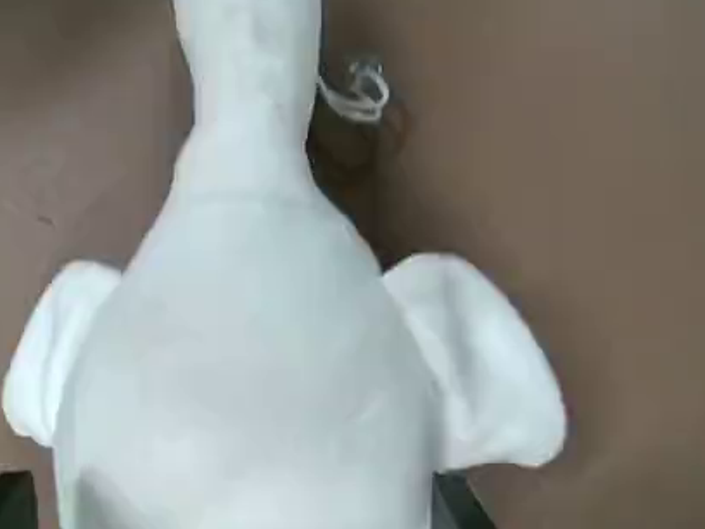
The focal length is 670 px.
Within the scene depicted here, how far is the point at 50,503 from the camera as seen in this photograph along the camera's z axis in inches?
8.84

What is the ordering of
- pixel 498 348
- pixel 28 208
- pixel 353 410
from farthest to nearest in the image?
pixel 28 208 → pixel 498 348 → pixel 353 410

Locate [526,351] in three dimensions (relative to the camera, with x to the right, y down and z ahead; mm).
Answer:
(45, 23, 184)

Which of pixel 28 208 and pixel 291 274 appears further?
pixel 28 208

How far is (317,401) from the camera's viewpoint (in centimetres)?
15.3

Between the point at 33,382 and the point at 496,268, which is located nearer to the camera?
the point at 33,382

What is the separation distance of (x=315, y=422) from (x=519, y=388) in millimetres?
58

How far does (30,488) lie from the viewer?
0.133 m

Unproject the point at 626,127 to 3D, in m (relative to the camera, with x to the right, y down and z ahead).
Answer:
(0.094, -0.048, 0.243)

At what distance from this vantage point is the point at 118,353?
153mm

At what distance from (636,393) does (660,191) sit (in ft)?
0.228

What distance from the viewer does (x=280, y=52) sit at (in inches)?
6.86

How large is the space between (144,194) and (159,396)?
10.4 cm

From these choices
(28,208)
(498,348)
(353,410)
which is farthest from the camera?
(28,208)

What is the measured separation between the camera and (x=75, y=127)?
232 millimetres

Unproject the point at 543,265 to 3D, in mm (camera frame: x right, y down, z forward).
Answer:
(65, 0, 238)

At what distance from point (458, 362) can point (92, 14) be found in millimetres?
179

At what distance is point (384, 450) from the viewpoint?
6.19 inches

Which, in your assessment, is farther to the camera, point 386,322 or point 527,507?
point 527,507

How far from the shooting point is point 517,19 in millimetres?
243

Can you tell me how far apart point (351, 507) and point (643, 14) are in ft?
0.653

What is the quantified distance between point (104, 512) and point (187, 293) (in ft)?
0.175

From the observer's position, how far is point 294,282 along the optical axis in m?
0.157
